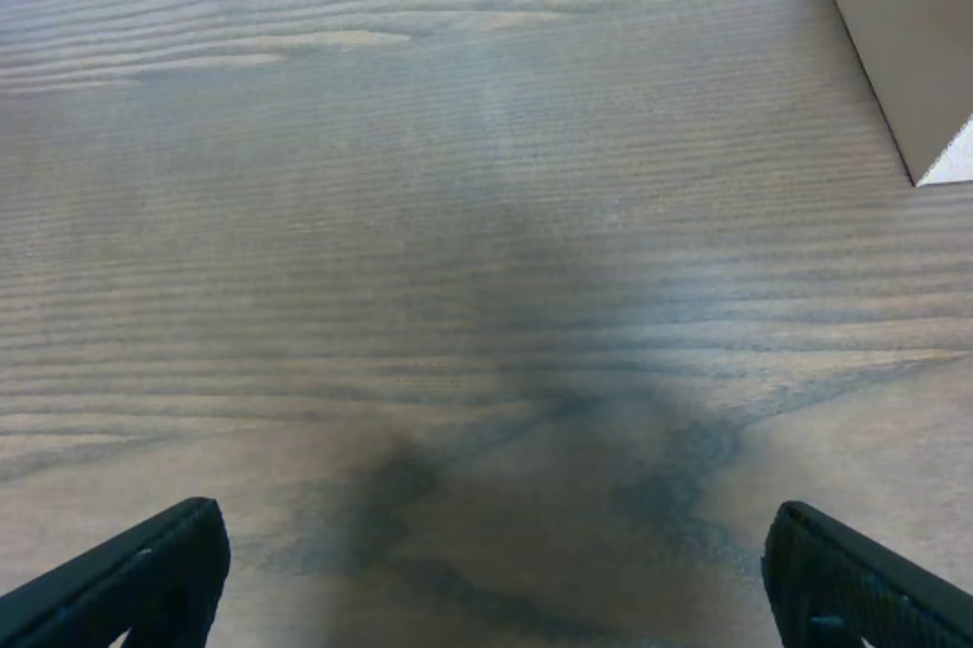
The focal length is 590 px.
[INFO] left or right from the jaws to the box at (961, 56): right
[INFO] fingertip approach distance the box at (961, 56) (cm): 12
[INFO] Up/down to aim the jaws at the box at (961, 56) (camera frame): up
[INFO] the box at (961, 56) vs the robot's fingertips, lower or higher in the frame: higher
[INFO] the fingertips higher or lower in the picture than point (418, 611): higher
